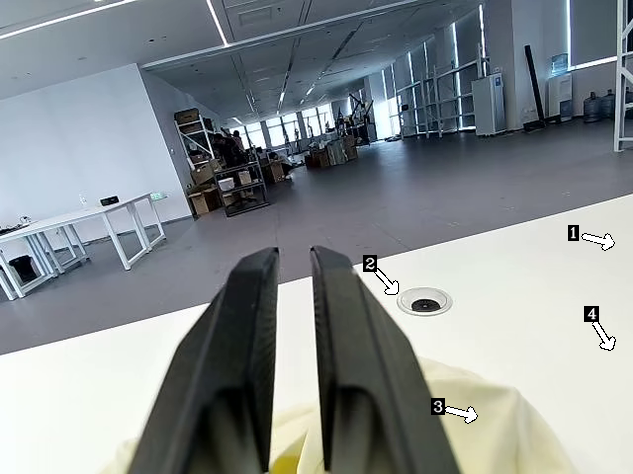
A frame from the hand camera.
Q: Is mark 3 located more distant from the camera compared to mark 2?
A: no
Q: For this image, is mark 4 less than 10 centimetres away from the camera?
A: no
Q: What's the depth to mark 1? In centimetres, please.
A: 41.9
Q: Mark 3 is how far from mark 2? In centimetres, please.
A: 21.7
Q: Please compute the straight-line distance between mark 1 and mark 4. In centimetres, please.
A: 24.8
